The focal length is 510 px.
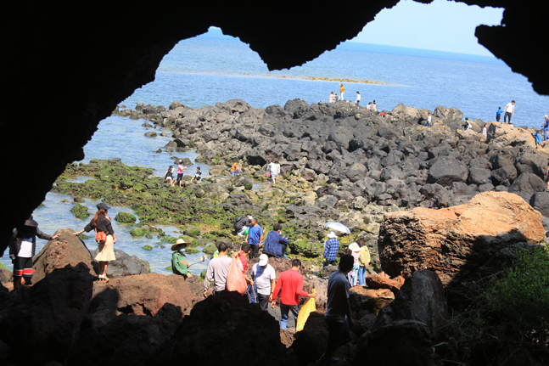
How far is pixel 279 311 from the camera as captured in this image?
11.7 m

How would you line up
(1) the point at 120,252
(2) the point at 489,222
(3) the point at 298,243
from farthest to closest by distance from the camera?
1. (3) the point at 298,243
2. (1) the point at 120,252
3. (2) the point at 489,222

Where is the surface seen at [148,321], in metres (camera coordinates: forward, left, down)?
(7.38, 1.83, 2.02)

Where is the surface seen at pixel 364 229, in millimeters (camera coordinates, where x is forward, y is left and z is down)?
(19672, -3499, 1815)

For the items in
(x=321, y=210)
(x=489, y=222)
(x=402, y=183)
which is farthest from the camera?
(x=402, y=183)

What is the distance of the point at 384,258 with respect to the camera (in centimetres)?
1025

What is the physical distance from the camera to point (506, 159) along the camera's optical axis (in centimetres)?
2736

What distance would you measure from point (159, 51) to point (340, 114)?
35914mm

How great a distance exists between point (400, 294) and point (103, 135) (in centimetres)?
3407

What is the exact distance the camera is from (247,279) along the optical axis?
10953mm

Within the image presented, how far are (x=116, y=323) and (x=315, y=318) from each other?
324 centimetres

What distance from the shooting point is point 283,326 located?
33.2 ft

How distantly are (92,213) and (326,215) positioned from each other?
9491mm

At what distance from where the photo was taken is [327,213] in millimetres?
21312

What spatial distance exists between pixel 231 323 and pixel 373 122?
33.3 meters

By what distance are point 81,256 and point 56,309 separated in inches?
175

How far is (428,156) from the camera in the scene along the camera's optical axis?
3105 cm

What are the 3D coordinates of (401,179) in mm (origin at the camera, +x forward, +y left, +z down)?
(27125, -6827, -182)

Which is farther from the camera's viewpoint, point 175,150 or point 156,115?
point 156,115

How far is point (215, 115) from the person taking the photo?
41562mm

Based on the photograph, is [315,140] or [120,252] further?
[315,140]

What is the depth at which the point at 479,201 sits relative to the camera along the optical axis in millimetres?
9375

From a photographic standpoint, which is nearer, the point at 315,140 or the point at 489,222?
the point at 489,222
